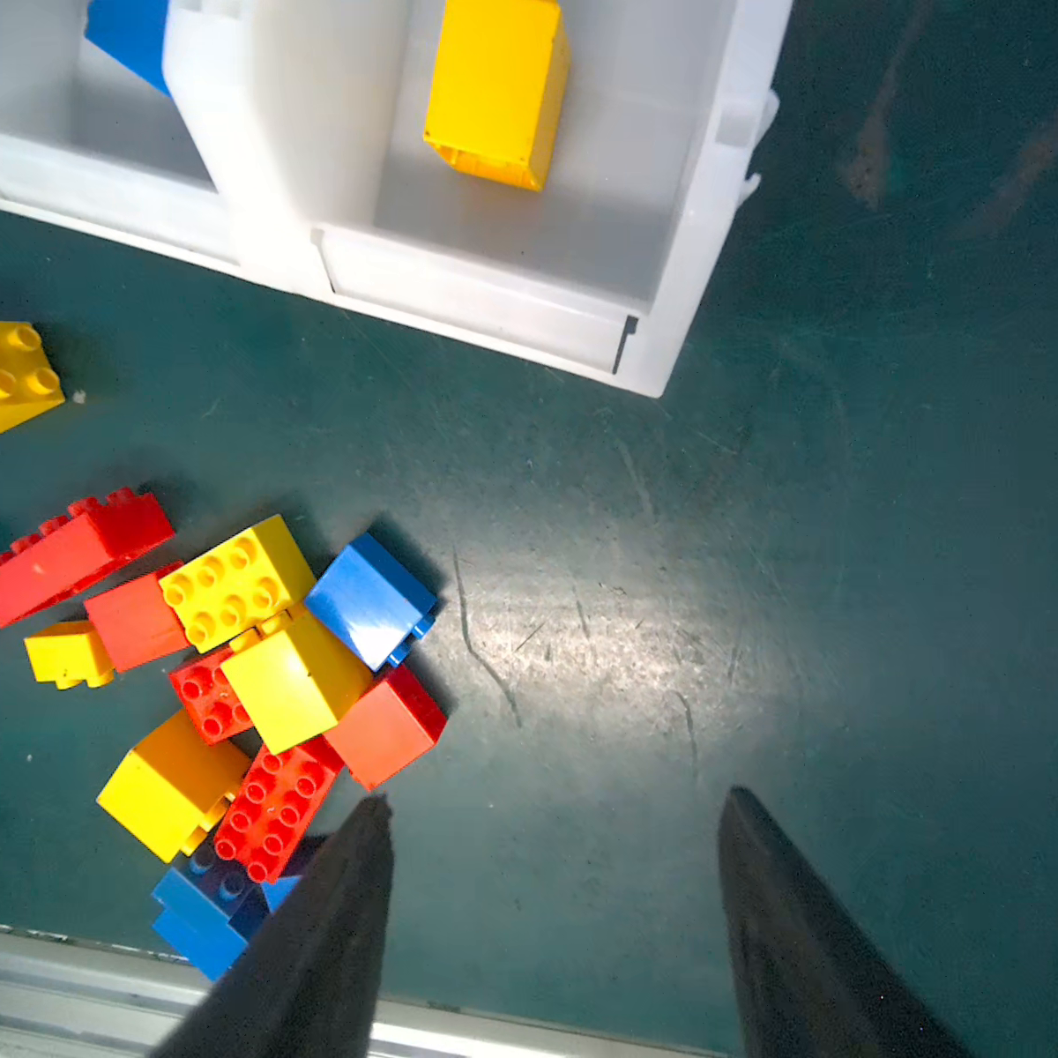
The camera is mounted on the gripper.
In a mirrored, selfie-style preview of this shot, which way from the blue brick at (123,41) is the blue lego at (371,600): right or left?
left
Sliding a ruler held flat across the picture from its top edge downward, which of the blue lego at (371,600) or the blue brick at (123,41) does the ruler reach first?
the blue brick
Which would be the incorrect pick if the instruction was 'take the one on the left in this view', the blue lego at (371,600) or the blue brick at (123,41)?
the blue lego
